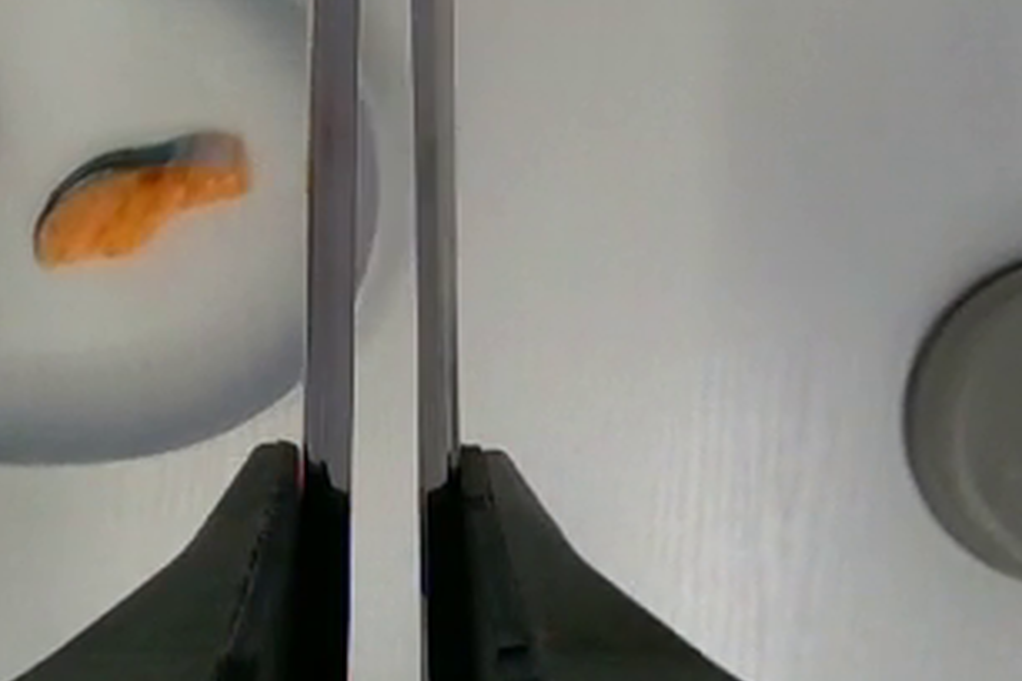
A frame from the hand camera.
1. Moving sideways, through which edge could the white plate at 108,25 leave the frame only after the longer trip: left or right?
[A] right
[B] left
[A] right
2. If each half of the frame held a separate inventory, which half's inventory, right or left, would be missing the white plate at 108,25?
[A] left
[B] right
[B] right
